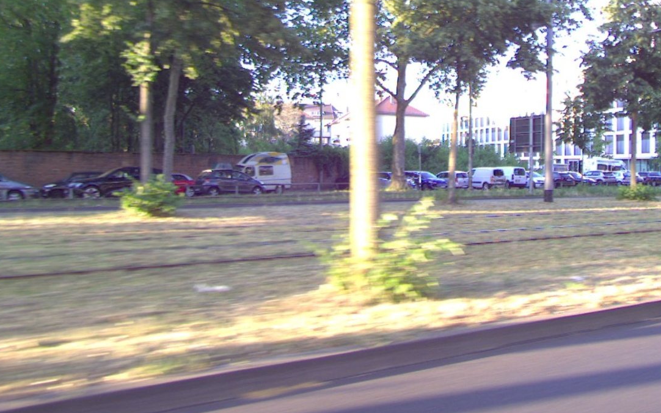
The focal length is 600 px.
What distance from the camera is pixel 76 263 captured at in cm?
817

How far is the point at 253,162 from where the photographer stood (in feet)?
127

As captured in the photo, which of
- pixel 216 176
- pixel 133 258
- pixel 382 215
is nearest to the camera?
pixel 382 215

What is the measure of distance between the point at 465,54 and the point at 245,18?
23.7ft

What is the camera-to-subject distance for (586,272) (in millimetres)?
7414

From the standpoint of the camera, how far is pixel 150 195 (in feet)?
50.0

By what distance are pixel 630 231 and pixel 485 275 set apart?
6.87 meters

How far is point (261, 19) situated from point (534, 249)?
887cm

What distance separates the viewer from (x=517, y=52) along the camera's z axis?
779 inches

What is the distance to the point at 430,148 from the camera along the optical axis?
5746 centimetres

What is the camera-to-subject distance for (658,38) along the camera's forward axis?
22.6 m

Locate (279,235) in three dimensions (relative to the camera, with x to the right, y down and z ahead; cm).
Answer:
(-93, 50, 1123)

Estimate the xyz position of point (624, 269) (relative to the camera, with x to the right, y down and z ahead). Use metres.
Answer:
(3.68, 0.76, 7.44)

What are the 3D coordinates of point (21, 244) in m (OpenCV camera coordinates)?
(-4.96, 0.56, 10.00)

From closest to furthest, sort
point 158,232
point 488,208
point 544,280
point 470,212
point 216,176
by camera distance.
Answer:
1. point 544,280
2. point 158,232
3. point 470,212
4. point 488,208
5. point 216,176

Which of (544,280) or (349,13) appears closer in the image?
(349,13)

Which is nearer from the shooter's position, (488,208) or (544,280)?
(544,280)

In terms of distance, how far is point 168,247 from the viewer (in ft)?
32.1

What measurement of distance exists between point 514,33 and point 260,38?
10.2 m

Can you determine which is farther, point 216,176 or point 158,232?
point 216,176

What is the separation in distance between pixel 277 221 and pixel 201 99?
24.6 meters

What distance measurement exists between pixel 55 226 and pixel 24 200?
34.3ft

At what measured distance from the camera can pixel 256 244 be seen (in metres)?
10.2
